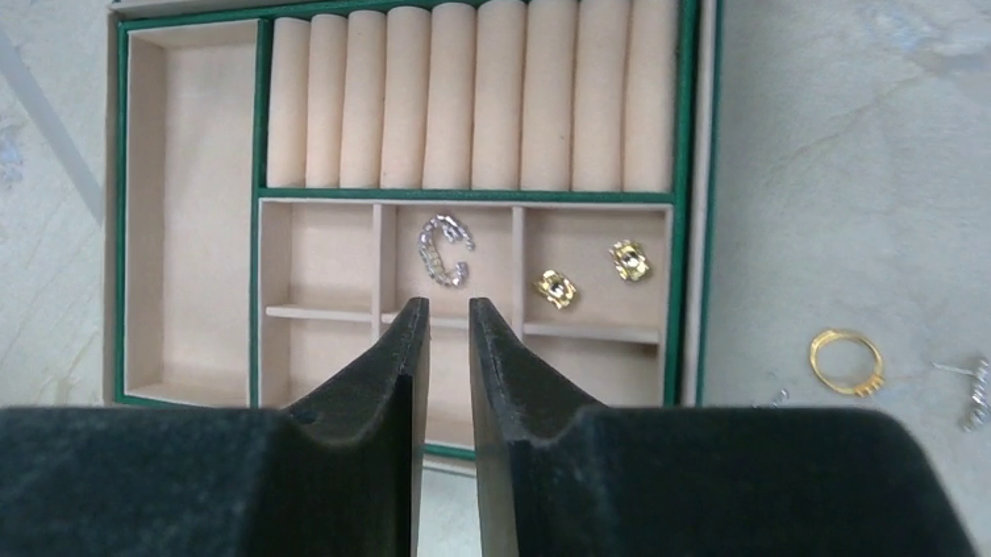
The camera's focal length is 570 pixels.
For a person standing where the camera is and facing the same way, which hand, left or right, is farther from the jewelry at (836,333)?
Left
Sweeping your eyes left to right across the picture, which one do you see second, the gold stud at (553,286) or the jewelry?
The jewelry
